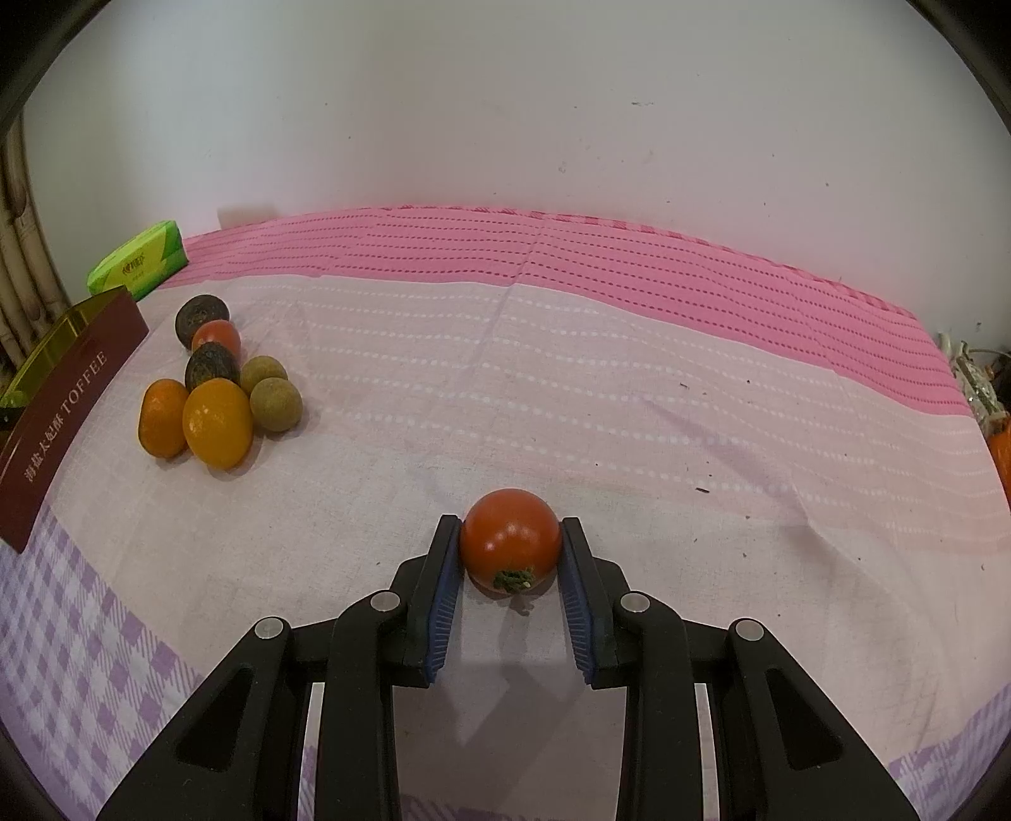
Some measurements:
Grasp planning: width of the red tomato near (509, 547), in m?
0.029
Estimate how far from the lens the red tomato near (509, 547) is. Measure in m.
0.101
